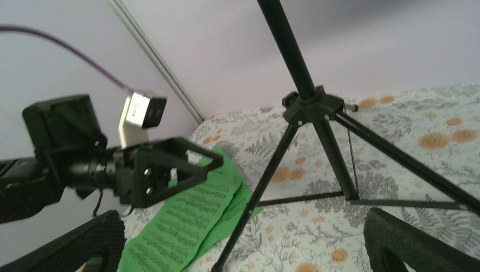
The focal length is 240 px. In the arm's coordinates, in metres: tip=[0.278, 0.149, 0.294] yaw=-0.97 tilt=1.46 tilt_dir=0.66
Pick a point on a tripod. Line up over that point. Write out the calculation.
Tripod: pixel (314, 107)
Where the gripper would land: below the picture
Gap right in the picture ≈ 0.050 m
Gap up in the picture ≈ 0.185 m
Picture right, in the arm's axes = (cos(yaw), sin(yaw)) = (cos(-0.97), sin(-0.97)) = (0.565, -0.825)
Picture up, in the arm's axes = (-sin(yaw), cos(yaw)) = (0.825, 0.565)
Move = gap right × picture right + gap up × picture up = 0.050 × (0.565, -0.825) + 0.185 × (0.825, 0.565) = (0.181, 0.063) m
Target = tip + move = (0.278, 0.149) + (0.181, 0.063) = (0.459, 0.212) m
Distance to move = √(0.181² + 0.063²) = 0.192 m
Lined up to begin with (within 0.02 m)? 0.192 ≥ 0.02, so no
